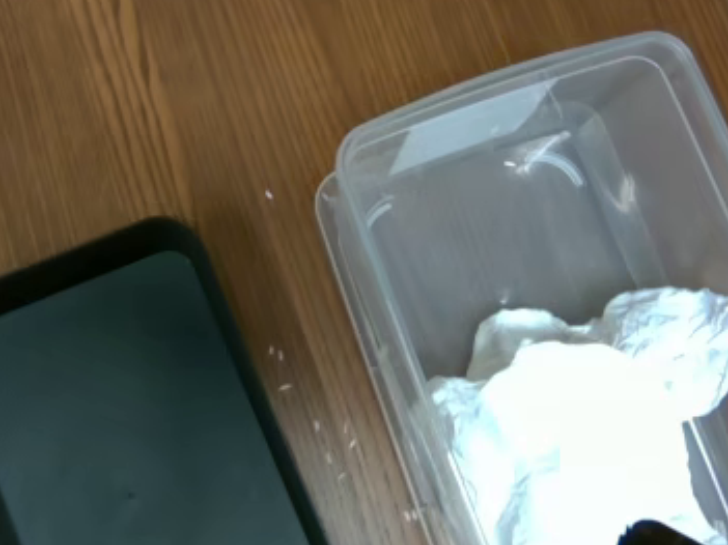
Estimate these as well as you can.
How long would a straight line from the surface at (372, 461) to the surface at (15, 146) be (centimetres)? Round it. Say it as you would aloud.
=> twenty-eight centimetres
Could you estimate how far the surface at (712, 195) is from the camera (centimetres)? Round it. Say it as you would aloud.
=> thirty-six centimetres
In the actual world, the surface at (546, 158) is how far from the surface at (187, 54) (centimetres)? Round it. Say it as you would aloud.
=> twenty-three centimetres
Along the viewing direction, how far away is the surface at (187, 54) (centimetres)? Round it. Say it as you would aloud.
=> forty-two centimetres
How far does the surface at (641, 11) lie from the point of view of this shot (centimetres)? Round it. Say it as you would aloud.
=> forty-eight centimetres
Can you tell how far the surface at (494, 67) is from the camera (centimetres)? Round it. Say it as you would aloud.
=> forty-five centimetres
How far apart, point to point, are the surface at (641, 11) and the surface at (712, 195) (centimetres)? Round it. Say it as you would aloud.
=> eighteen centimetres
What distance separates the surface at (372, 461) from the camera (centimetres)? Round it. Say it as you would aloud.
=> thirty-nine centimetres
